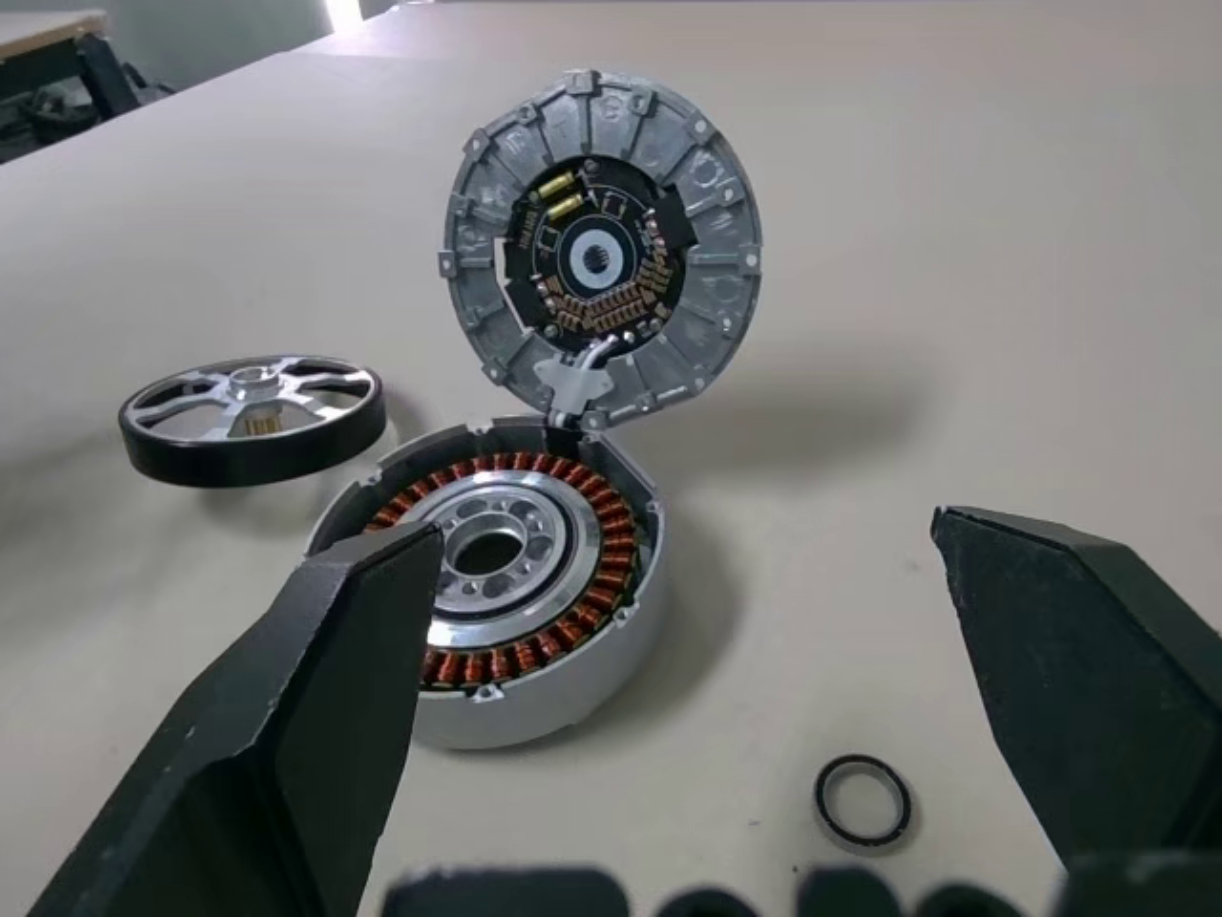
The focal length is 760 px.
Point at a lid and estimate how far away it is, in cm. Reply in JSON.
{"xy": [608, 310], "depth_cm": 21.7}
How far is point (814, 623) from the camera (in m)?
0.196
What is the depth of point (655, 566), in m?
0.180
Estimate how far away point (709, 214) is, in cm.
19.9
